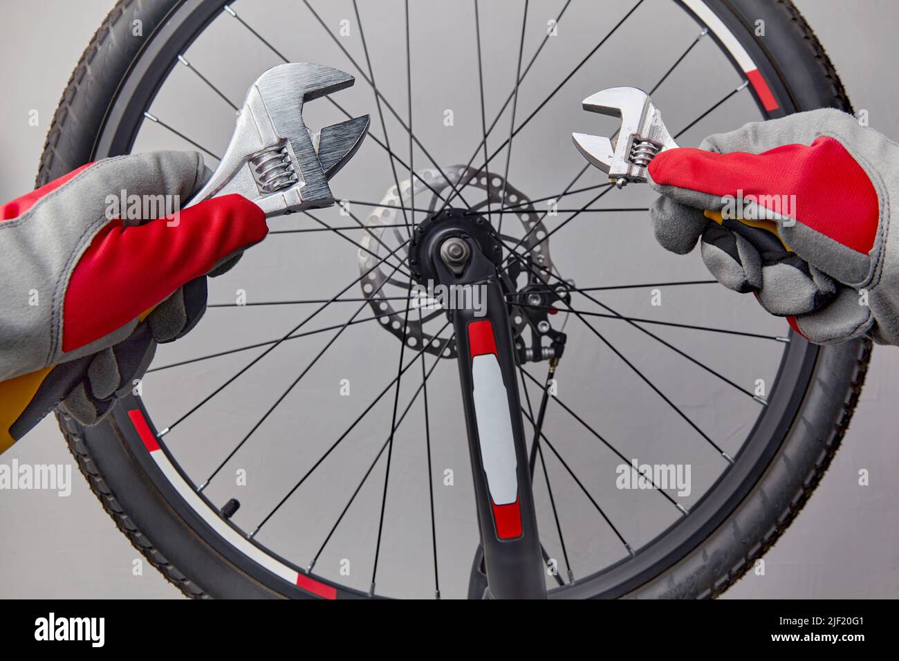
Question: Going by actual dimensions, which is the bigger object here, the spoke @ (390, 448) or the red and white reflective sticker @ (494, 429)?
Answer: spoke

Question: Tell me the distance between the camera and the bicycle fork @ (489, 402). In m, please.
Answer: 0.725

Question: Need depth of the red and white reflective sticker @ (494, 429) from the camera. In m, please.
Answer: 0.725

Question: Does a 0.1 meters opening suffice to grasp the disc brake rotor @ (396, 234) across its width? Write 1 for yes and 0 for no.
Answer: 0

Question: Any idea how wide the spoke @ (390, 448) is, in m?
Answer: 0.002

